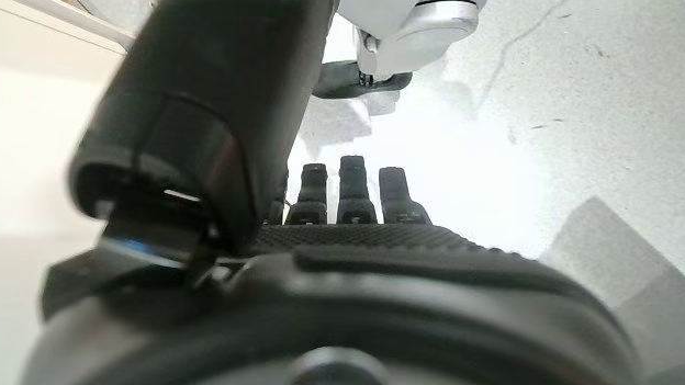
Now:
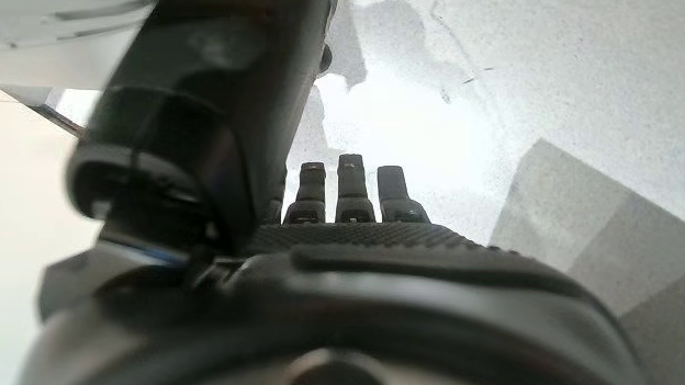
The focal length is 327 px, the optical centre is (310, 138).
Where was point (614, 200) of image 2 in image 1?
[653, 269]
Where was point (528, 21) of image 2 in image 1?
[605, 84]
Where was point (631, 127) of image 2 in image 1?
[682, 204]
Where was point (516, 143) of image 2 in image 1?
[570, 195]
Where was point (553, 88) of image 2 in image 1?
[616, 151]
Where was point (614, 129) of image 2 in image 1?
[666, 203]
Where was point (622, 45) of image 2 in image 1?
out of view
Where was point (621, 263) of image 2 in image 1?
[647, 332]
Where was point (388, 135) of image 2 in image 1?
[447, 161]
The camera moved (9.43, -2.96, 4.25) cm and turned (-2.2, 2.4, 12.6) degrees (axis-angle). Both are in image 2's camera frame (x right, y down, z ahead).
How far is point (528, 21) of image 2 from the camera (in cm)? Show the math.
Match in image 1: (605, 84)
Lens distortion: small
With the camera's turn undone = (605, 84) rotated by (2.2, -2.4, -12.6) degrees = (565, 13)
Disparity in x = 565 − 528 = 37 px
Pixels from centre = 565 − 310 = 255 px
Depth = (focal length × move right − pixels from centre × move ahead) ÷ disparity = (327 × 9.43 − 255 × 4.25) ÷ 37 = (3083.61 − 1083.75) ÷ 37 = 1999.86 ÷ 37 = 54.1 cm
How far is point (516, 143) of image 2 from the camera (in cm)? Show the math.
Match in image 1: (570, 195)
Lens distortion: small
With the camera's turn undone = (570, 195) rotated by (2.2, -2.4, -12.6) degrees = (552, 126)
Disparity in x = 552 − 516 = 36 px
Pixels from centre = 552 − 310 = 242 px
Depth = (focal length × move right − pixels from centre × move ahead) ÷ disparity = (327 × 9.43 − 242 × 4.25) ÷ 36 = (3083.61 − 1028.5) ÷ 36 = 2055.11 ÷ 36 = 57.1 cm
